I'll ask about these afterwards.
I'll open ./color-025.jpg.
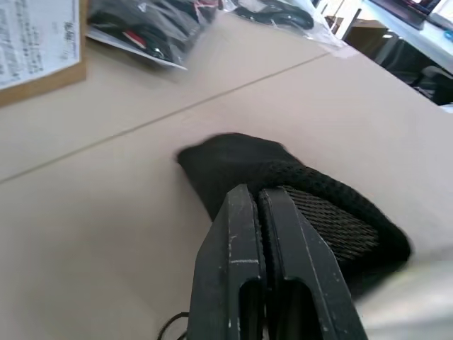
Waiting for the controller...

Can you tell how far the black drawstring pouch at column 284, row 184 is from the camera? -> ~9.3 cm
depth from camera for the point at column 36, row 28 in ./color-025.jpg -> ~18.4 cm
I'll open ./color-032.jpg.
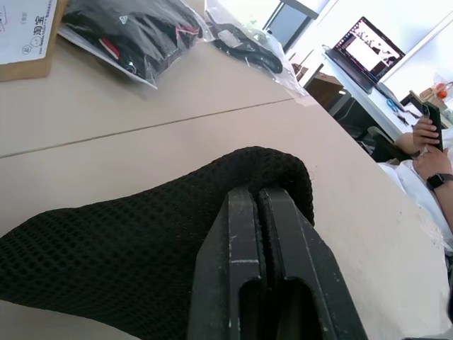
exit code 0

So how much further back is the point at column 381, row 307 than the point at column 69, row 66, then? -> ~4.0 cm
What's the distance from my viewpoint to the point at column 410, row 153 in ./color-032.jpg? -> ~96.9 cm
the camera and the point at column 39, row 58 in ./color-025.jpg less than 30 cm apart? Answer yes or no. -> yes
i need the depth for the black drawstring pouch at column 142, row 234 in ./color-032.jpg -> ~10.1 cm
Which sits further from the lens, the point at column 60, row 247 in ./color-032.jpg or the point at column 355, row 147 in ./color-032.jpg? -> the point at column 355, row 147 in ./color-032.jpg
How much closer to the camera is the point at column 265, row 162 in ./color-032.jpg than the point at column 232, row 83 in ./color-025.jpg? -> 22.3 cm
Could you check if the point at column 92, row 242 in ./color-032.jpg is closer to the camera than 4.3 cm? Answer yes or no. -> no
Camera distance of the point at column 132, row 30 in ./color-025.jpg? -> ~25.5 cm
